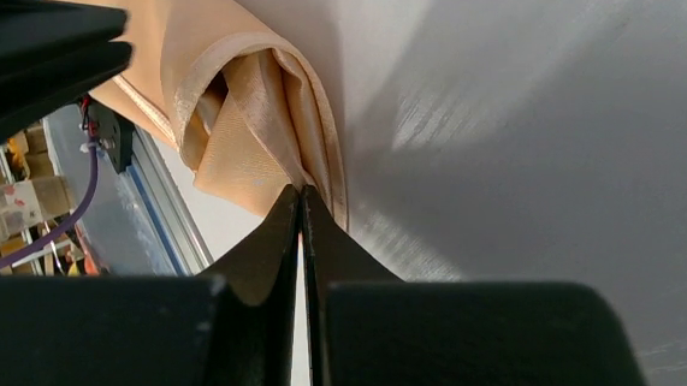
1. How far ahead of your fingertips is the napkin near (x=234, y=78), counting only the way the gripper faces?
19mm
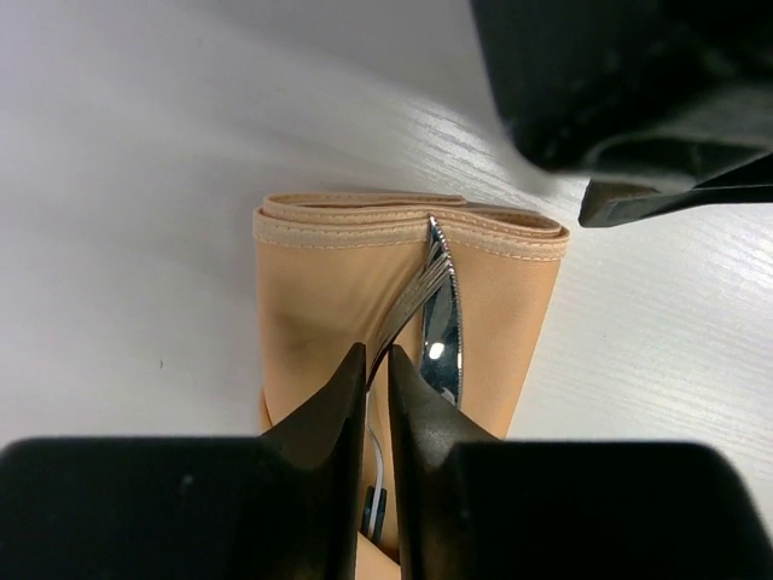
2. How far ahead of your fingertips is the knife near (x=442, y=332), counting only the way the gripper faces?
6mm
